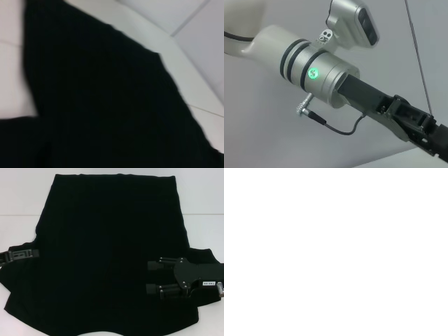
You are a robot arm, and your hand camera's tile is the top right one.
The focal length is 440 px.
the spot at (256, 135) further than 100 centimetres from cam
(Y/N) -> N.
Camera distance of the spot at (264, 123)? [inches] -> 30.4 inches.
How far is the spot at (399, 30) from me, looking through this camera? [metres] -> 0.764 metres.
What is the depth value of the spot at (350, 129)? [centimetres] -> 79.0 centimetres.
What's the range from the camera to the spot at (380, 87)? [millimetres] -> 780 millimetres.
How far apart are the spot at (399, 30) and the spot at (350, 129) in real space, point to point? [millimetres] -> 197 millimetres.
